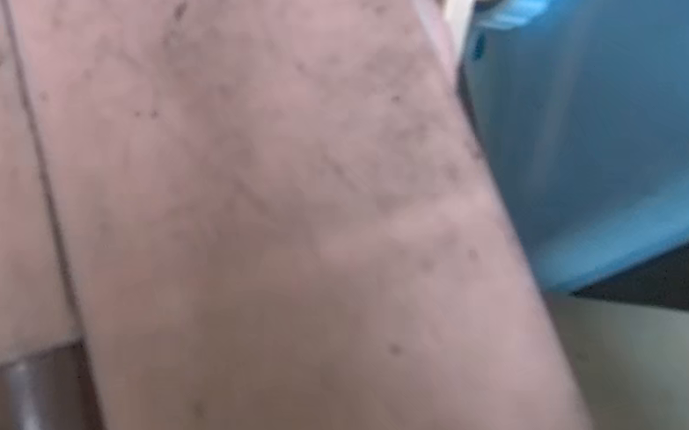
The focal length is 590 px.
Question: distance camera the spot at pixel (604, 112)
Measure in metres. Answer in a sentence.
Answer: From the lens, the spot at pixel (604, 112) is about 0.095 m away.

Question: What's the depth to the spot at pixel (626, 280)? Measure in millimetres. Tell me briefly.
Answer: The spot at pixel (626, 280) sits 109 mm from the camera.

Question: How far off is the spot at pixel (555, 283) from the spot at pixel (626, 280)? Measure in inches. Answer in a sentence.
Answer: The distance separating the spot at pixel (626, 280) and the spot at pixel (555, 283) is roughly 0.4 in.

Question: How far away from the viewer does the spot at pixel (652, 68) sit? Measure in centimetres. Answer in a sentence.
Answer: The camera sees the spot at pixel (652, 68) at a depth of 8.8 cm.

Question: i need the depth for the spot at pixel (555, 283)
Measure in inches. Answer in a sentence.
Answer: Measured from the camera, the spot at pixel (555, 283) is 4.4 in away.

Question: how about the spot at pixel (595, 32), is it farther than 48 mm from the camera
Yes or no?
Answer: Yes.

